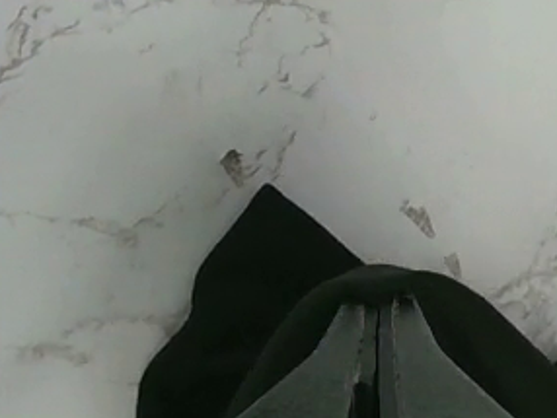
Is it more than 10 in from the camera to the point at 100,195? No
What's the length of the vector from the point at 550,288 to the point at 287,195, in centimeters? 10.3
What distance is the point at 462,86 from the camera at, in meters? 0.247
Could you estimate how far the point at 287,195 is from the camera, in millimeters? 225
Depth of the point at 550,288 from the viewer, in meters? 0.258
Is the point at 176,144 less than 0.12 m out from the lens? No
